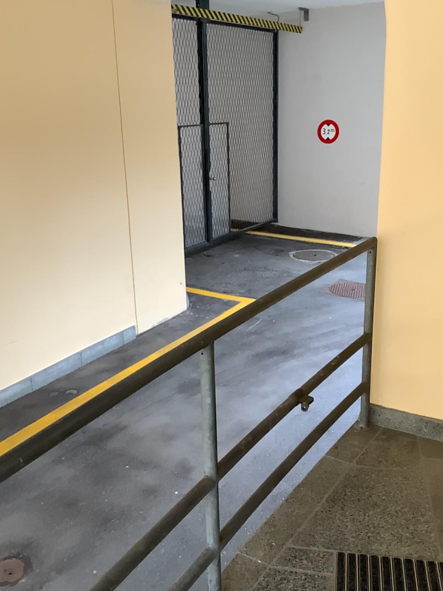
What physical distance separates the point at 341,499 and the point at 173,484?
189cm

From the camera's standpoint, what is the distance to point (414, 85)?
2603 millimetres

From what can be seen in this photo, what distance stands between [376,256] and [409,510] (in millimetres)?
1085

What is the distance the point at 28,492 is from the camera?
13.6 feet

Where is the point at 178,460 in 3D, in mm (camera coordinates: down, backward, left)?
(1166, -4461, 301)

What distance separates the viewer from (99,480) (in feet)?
13.7

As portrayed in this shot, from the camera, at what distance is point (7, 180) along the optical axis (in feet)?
16.4

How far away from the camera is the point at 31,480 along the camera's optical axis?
168 inches

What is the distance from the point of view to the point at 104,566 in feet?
11.3

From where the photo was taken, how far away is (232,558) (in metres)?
2.18

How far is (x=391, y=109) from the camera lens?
2.68m

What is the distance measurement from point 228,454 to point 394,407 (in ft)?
4.85

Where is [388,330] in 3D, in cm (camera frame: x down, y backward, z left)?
(16, -294, -78)

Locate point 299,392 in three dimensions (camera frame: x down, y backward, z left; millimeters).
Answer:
(373, -2416, -302)

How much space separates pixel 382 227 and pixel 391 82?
2.04 ft

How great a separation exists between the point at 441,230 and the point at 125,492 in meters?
2.59

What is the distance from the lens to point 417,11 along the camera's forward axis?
8.23 feet
